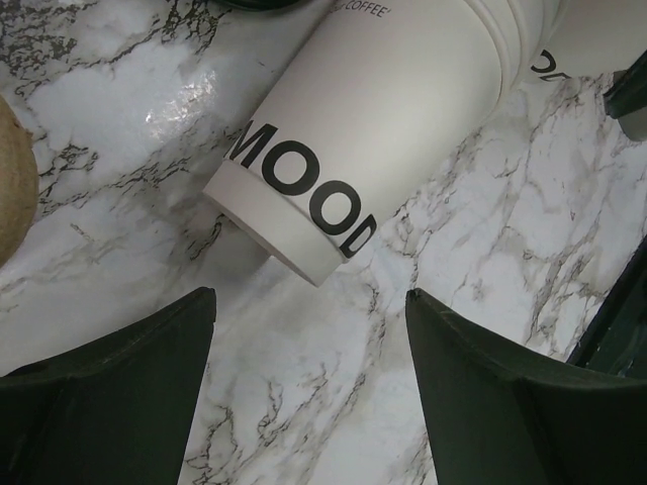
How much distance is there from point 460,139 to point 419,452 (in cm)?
21.4

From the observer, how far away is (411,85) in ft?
0.453

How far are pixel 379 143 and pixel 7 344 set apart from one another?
157mm

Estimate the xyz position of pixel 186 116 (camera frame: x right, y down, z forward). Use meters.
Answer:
(-0.061, -0.057, 0.172)

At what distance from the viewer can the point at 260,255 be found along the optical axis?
0.196 metres

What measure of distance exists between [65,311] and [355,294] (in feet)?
0.462

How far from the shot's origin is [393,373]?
0.251 m

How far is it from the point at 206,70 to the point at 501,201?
218mm

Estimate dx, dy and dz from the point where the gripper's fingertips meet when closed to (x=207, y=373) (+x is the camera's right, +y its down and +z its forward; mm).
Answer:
(-50, 41, 39)

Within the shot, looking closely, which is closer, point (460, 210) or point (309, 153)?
point (309, 153)

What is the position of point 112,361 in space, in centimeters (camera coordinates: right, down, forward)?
(-4.4, 2.4, 8.1)

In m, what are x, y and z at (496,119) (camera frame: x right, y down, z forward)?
(0.120, -0.090, 0.276)

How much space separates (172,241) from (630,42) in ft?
0.857

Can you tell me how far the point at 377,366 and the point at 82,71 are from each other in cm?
21.0

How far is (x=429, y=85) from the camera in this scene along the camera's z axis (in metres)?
0.140

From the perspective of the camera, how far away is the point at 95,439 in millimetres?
74

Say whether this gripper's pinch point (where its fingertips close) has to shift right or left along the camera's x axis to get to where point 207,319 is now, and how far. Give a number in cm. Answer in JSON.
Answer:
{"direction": "left", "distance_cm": 3.7}

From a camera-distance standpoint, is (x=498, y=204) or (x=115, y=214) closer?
(x=115, y=214)

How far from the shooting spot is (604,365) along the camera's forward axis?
397 mm

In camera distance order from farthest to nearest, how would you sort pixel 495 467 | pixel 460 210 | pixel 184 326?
pixel 460 210
pixel 184 326
pixel 495 467

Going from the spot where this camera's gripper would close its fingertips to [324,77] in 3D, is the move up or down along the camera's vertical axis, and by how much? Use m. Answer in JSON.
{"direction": "up", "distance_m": 0.078}

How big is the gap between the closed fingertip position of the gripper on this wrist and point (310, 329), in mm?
72

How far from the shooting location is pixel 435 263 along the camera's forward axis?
0.259 meters

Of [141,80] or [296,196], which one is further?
[141,80]

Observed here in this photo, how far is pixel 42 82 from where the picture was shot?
14.5cm

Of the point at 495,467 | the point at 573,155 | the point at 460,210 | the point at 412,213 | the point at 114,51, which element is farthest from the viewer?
the point at 573,155

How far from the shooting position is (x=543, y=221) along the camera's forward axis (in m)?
0.317
